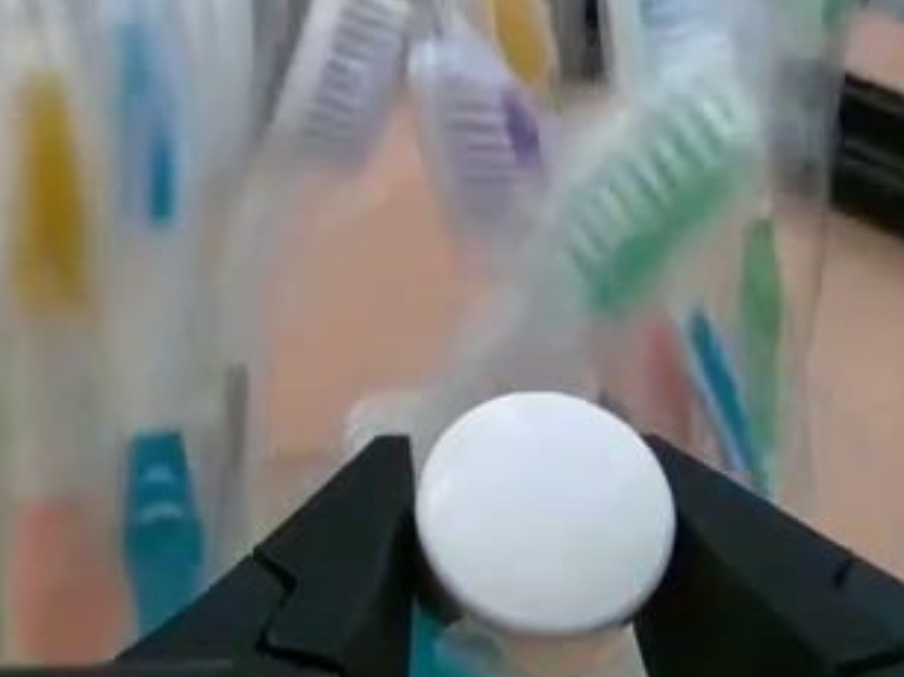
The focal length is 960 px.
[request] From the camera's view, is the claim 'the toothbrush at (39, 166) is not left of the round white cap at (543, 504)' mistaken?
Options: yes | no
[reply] yes
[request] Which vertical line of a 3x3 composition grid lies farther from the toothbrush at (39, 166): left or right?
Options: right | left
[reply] right
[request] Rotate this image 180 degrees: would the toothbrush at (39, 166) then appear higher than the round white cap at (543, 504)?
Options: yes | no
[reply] no
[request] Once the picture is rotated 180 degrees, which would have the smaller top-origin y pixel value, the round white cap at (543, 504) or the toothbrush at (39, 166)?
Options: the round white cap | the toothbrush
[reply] the round white cap
